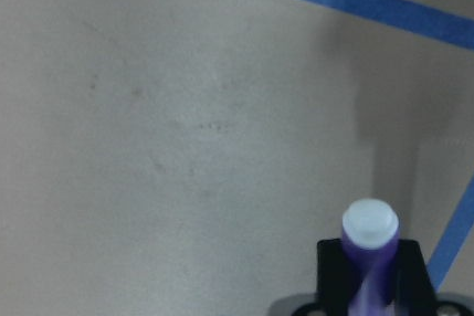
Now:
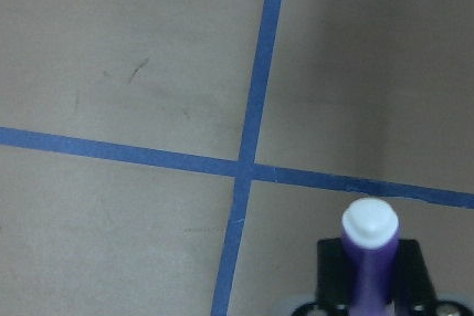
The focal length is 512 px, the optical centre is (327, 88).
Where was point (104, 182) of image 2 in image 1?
[309, 45]
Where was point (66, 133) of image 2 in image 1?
out of view
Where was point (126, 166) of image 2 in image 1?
[350, 22]
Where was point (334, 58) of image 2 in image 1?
out of view
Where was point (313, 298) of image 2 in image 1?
on the gripper
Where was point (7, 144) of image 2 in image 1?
out of view
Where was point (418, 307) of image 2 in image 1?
on the gripper
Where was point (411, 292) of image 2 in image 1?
on the gripper
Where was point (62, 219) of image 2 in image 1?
[234, 93]
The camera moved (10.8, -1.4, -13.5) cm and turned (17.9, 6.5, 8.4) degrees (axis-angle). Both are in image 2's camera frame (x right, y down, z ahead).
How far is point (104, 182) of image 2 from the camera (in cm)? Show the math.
Same point in image 1: (309, 45)
Lens distortion: small
With the camera's turn undone = (309, 45) rotated by (-17.9, -6.5, -8.4) degrees = (255, 215)
Shift in x = 255 - 104 = 151 px
Pixels from centre = 255 - 327 = -72 px
Depth = (focal length × move right - pixels from centre × move ahead) / shift = (512 × 10.8 - (-72) × (-13.5)) / 151 = (5529.6 - 972) / 151 = 4557.6 / 151 = 30.2 cm
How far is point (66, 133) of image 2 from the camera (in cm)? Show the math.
Same point in image 1: out of view, so can't triangulate
Depth ≈ 29.6 cm
